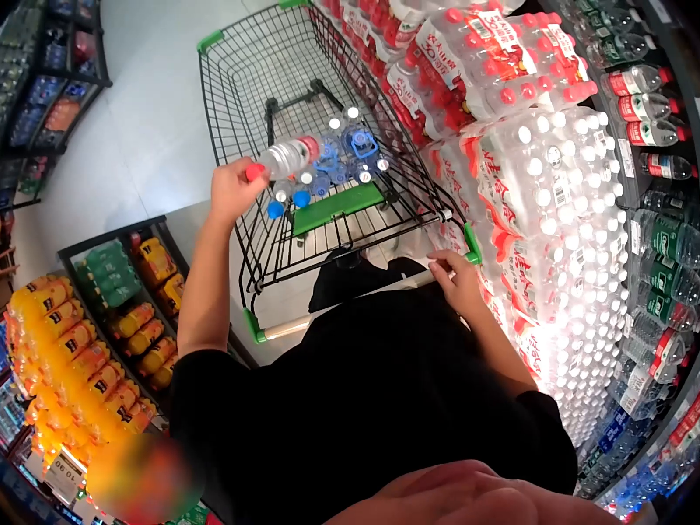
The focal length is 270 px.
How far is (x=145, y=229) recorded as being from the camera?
1219 millimetres

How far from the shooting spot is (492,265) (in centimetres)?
70.7

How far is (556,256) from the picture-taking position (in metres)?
0.428

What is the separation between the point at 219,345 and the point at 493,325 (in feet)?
1.490

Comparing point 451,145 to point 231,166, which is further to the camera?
point 451,145

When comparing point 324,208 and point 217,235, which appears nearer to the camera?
point 217,235

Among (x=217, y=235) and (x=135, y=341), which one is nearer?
(x=217, y=235)

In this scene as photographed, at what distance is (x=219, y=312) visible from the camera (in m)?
0.368

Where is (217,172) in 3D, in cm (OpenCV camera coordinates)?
(-20.4, -14.0, 36.3)

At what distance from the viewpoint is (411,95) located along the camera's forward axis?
59.8 centimetres

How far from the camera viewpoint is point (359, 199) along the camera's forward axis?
28.89 inches

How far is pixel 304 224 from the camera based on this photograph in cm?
74.1

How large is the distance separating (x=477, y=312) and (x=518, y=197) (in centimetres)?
25.2

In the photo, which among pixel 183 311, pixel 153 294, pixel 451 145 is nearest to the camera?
pixel 183 311

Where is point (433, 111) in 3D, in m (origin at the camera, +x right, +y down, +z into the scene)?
(0.233, -0.413, 0.629)

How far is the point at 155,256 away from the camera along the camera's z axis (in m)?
1.192

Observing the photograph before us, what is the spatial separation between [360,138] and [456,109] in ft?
0.950

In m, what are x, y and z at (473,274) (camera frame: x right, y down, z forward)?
(0.203, 0.021, 0.409)

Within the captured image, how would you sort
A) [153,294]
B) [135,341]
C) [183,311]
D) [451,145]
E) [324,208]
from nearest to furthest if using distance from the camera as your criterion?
[183,311] → [451,145] → [324,208] → [135,341] → [153,294]

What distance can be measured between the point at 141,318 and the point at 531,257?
1.431 m

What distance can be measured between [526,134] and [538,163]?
0.191 feet

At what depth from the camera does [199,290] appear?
35.4 centimetres

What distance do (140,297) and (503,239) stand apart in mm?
1512
